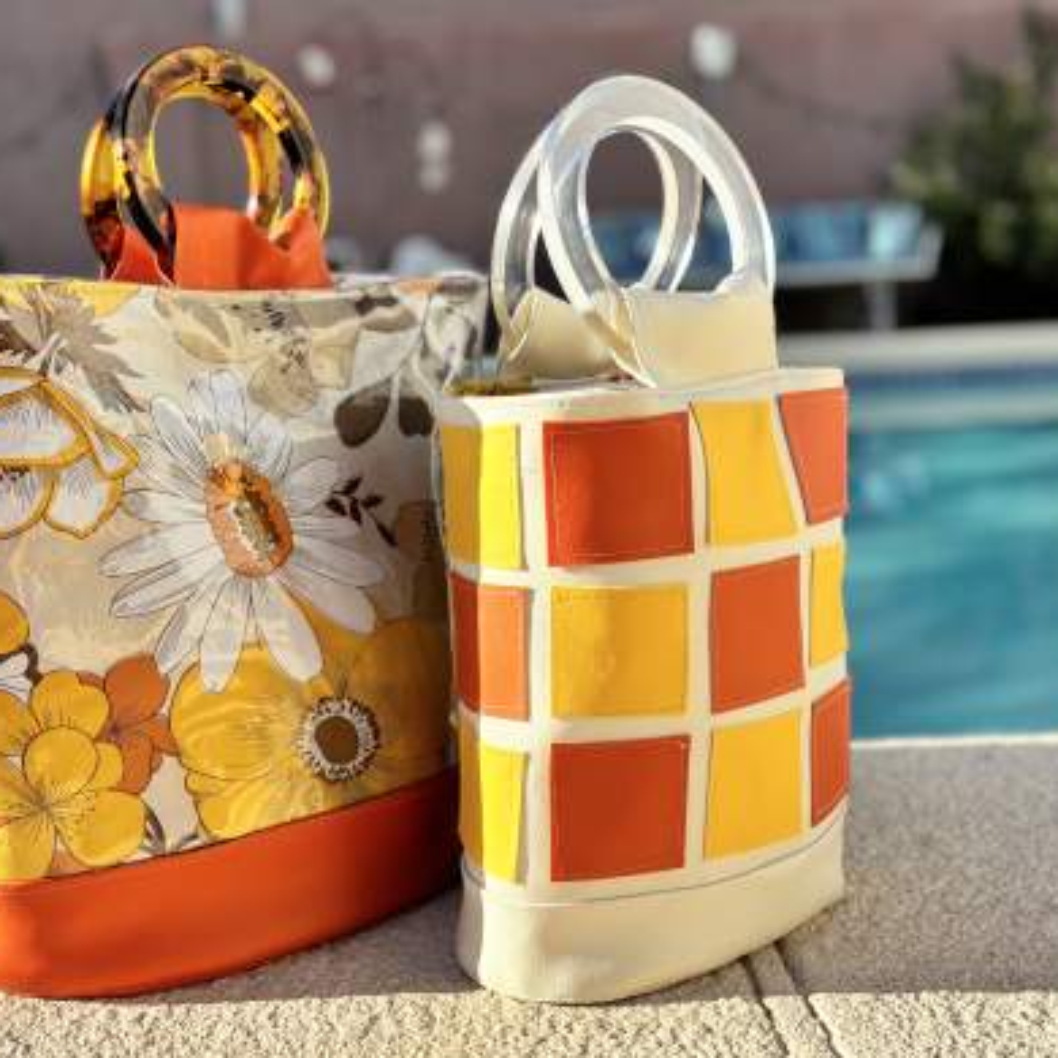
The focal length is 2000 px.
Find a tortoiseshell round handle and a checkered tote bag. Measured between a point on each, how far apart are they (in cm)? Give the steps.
Tortoiseshell round handle: pixel (136, 155), depth: about 79.5 cm
Checkered tote bag: pixel (644, 592), depth: about 74.5 cm
Gap in the image plane: about 26.1 cm
Depth gap = 79.5 - 74.5 = 5.0 cm
Total distance = sqrt(gap in the image plane^2 + depth gap^2) = sqrt(26.1^2 + 5.0^2) = 26.6 cm
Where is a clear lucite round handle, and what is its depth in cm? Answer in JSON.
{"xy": [660, 134], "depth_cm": 80.6}
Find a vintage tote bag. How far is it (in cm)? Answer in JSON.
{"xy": [164, 571], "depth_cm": 78.4}
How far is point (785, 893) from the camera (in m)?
0.809
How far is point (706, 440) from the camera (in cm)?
74.9
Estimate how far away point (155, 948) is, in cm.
79.5
